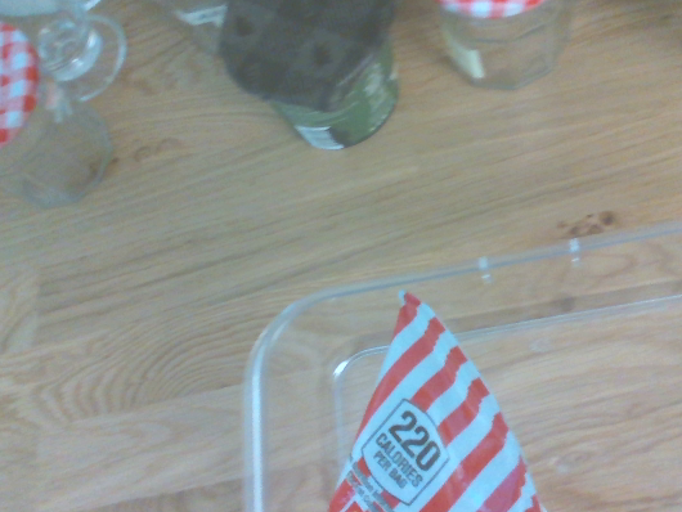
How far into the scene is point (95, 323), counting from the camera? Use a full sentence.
In camera coordinates, point (95, 323) has a depth of 47.8 cm.
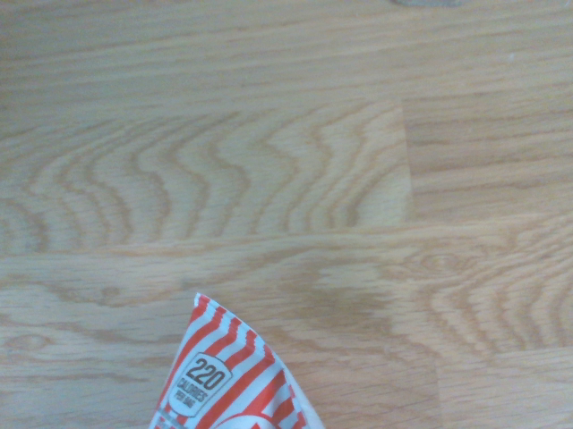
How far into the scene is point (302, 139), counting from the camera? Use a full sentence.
In camera coordinates, point (302, 139) has a depth of 21.3 cm.
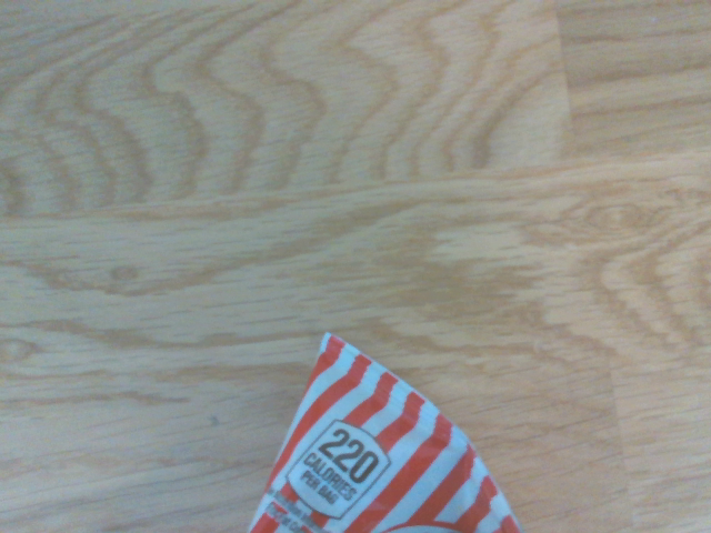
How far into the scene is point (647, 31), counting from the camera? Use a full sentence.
In camera coordinates, point (647, 31) has a depth of 17.5 cm.
